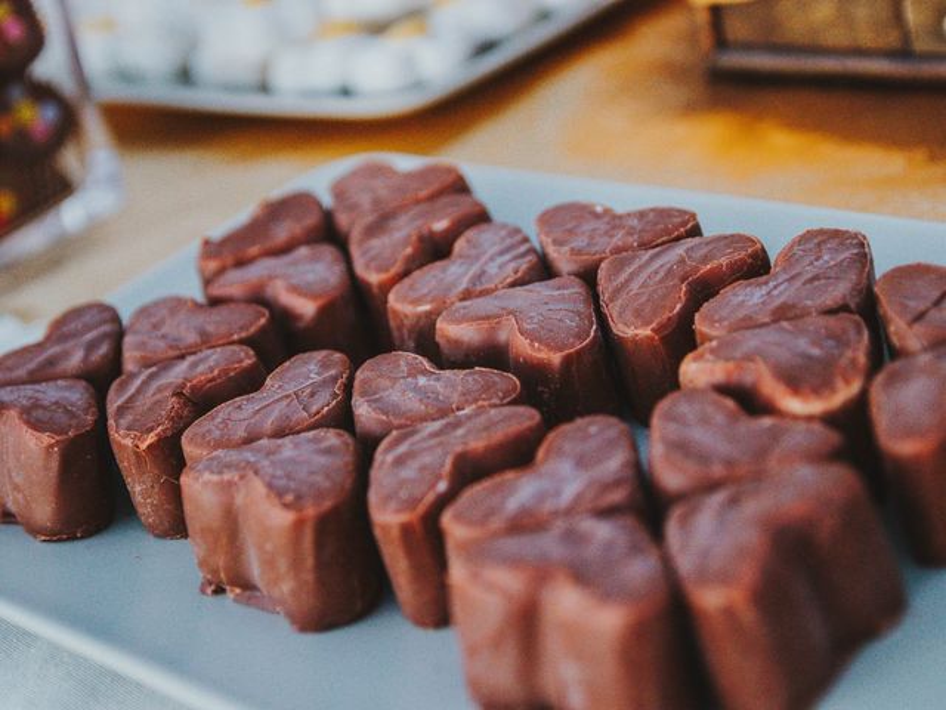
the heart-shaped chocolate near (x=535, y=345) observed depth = 27.1 centimetres
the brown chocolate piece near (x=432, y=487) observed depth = 24.6 centimetres
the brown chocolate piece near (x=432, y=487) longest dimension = 3.2 centimetres
